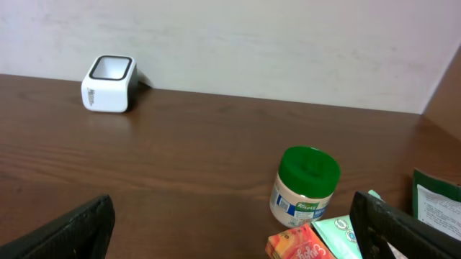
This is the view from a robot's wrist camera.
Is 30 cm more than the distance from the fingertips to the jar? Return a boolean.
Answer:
True
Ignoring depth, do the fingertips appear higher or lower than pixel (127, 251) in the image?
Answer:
Higher
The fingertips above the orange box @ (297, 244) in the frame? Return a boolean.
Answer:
True
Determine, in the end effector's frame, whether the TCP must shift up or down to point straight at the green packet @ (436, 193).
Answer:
down
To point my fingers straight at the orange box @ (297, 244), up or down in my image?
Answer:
down
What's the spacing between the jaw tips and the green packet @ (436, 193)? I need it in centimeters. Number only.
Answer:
39.3
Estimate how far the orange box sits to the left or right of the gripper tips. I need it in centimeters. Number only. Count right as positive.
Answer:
+6.9
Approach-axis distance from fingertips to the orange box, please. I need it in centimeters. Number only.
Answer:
9.4
